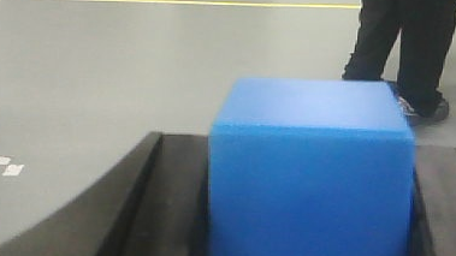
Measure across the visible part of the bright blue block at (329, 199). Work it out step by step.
Real size ≈ 3.2 cm
Endpoints: (211, 195), (411, 202)
Size in pixels = √((411 − 211)² + (202 − 195)²) = 200 px
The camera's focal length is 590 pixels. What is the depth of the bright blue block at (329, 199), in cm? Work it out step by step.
Distance from the camera = focal length × real size ÷ size in pixels = 590 × 3.2 ÷ 200 = 9.4 cm
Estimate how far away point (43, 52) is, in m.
2.803
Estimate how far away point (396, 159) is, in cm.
9.4
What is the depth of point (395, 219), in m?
0.097
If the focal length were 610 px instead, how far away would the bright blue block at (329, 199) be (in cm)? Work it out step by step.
Distance from the camera = focal length × real size ÷ size in pixels = 610 × 3.2 ÷ 200 = 9.8 cm
